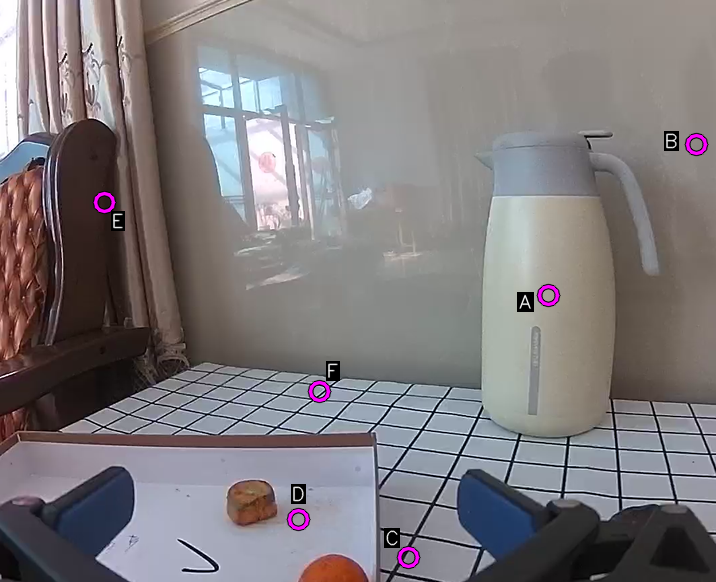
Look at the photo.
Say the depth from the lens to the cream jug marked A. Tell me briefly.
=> Approximately 400 millimeters.
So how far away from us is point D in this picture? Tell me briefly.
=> Depth: 318 millimeters.
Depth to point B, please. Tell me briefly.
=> 430 millimeters from the camera.
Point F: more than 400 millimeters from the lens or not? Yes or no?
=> yes
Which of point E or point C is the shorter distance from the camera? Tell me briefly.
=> It looks like point C is nearer.
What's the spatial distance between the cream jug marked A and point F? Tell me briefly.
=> Around 291 millimeters, point to point.
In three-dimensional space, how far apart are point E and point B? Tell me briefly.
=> Roughly 779 millimeters in a straight line.
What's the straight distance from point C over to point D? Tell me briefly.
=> I'd say 84 millimeters.
